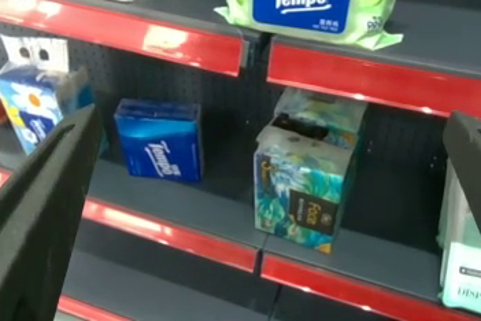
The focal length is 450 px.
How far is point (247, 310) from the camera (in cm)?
107.1
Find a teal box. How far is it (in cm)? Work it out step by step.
Position in the image: (302, 165)
Edge pixels: (255, 176), (345, 203)
Span in the image = sqrt((345 - 255)^2 + (203 - 176)^2) = 94 px
Real span ≈ 13.5 cm
Depth = focal length * real span / span in the image = 450 * 13.5 / 94 = 64.6 cm
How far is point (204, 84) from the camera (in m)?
0.952
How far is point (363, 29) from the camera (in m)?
0.440
